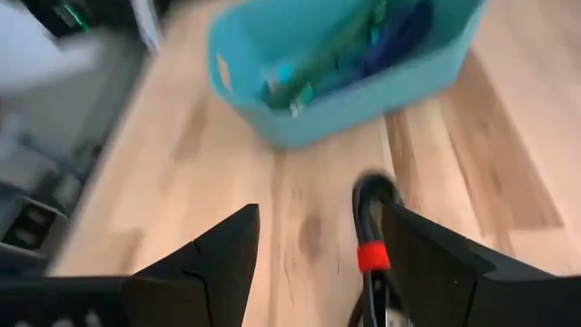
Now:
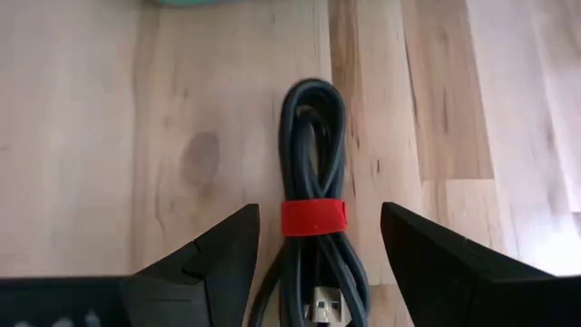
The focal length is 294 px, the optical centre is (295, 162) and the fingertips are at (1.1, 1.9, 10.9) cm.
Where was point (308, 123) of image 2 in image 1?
[371, 198]
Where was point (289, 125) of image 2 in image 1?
[357, 201]
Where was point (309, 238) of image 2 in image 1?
[379, 275]
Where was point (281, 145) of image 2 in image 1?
[354, 215]
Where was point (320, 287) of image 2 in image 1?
[389, 310]
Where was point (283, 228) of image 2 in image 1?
[359, 268]
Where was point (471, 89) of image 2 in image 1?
[518, 155]
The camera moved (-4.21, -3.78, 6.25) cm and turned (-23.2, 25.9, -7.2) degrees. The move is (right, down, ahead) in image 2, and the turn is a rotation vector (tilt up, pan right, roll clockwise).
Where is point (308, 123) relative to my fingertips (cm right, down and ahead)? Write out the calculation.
Same point in image 1: (371, 198)
Lens distortion: small
Corrected for the turn = (371, 198) rotated by (23.2, -25.9, 7.2) degrees = (237, 76)
Shift in x = 237 − 308 = -71 px
Pixels from centre = 237 − 295 = -58 px
Depth = (focal length × move right − pixels from centre × move ahead) / shift = (294 × (-4.21) − (-58) × 6.25) / (-71) = (-1237.74 − (-362.5)) / (-71) = -875.24 / (-71) = 12.3 cm
Right of the camera = (x − centre x) × depth / focal length = (308 − 295) × 12.3 / 294 = 0.5 cm
Down from the camera = (y − centre y) × depth / focal length = (123 − 162) × 12.3 / 294 = -1.6 cm
Offset = (right, down, depth) − fingertips = (0.5, -1.6, 12.3) − (1.1, 1.9, 10.9) = (-0.6, -3.5, 1.4) cm
Between the fingers? no
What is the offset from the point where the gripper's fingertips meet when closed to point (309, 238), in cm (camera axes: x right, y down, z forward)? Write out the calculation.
Same point in image 1: (379, 275)
Lens distortion: small
Corrected for the turn = (379, 275) rotated by (23.2, -25.9, 7.2) degrees = (235, 149)
Shift in y = 149 − 238 = -89 px
Pixels from centre = 149 − 162 = -13 px
Depth = (focal length × move down − pixels from centre × move ahead) / shift = (294 × (-3.78) − (-13) × 6.25) / (-89) = (-1111.32 − (-81.25)) / (-89) = -1030.07 / (-89) = 11.6 cm
Right of the camera = (x − centre x) × depth / focal length = (309 − 295) × 11.6 / 294 = 0.6 cm
Down from the camera = (y − centre y) × depth / focal length = (238 − 162) × 11.6 / 294 = 3.0 cm
Offset = (right, down, depth) − fingertips = (0.6, 3.0, 11.6) − (1.1, 1.9, 10.9) = (-0.5, 1.1, 0.7) cm
Between the fingers? maybe
